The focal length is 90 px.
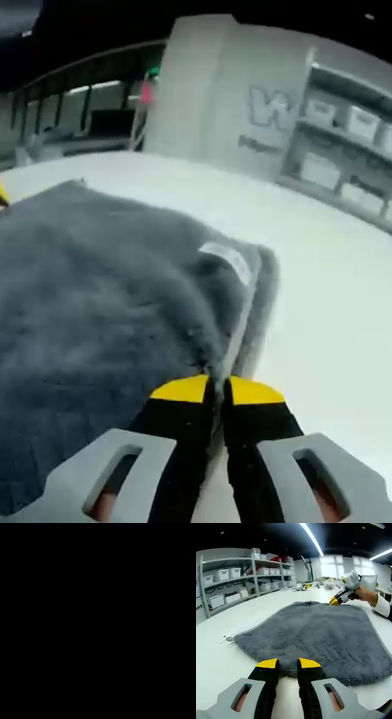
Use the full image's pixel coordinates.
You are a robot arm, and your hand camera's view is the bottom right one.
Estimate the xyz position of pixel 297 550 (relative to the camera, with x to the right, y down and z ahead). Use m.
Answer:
(0.326, -4.003, 3.763)

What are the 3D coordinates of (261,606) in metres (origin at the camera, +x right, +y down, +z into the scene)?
(-0.206, -0.093, 0.521)

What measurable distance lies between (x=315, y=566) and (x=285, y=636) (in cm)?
647.8

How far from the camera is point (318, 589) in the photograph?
0.970m

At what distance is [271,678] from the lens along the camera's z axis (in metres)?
0.065

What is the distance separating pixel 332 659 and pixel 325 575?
6.337m

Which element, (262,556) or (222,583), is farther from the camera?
(262,556)

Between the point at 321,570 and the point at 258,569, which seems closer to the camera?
the point at 258,569

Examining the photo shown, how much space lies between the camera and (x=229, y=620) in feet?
1.196

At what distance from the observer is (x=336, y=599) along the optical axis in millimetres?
367

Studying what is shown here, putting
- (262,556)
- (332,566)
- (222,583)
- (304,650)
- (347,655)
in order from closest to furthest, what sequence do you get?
1. (347,655)
2. (304,650)
3. (222,583)
4. (262,556)
5. (332,566)

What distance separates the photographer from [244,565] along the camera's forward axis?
2025mm

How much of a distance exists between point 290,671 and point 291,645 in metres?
0.047

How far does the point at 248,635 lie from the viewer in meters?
0.184

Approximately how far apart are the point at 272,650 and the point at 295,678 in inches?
2.45

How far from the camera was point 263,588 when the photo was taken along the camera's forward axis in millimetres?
2834

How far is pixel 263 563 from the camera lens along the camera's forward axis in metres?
2.503

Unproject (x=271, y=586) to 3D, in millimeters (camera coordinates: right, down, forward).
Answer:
(-853, -1321, 3126)

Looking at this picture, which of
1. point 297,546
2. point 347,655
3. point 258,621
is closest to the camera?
point 347,655

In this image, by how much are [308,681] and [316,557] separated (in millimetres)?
6754

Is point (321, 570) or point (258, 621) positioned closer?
point (258, 621)

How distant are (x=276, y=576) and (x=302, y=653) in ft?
12.283

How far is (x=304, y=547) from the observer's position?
11.235ft
